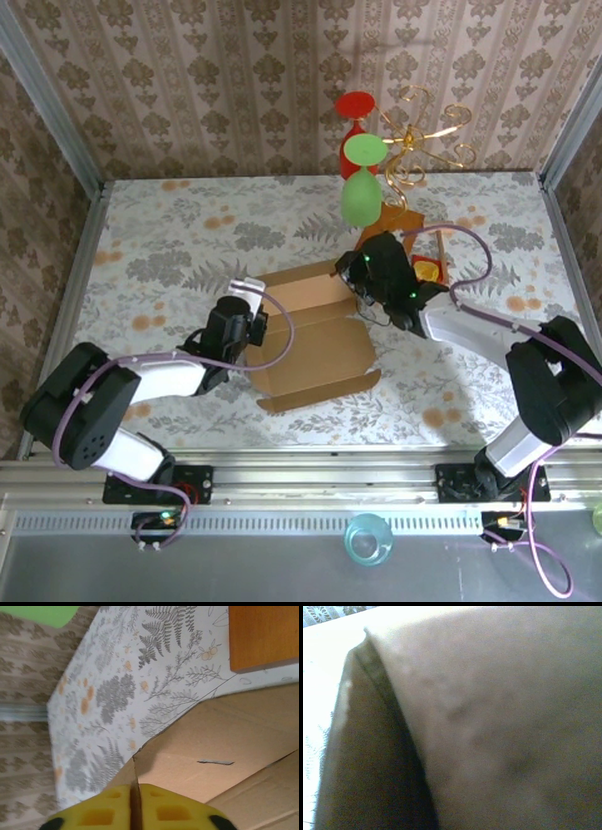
Looking down the gripper's axis, the fingertips are behind the reddish wooden block located at (262, 628) by 10.9 cm.
With respect to the gripper tips, the lateral displacement of the reddish wooden block located at (262, 628) is 10.5 cm right.
In this camera frame, the fingers aim at the reddish wooden block located at (262, 628) once they move up.
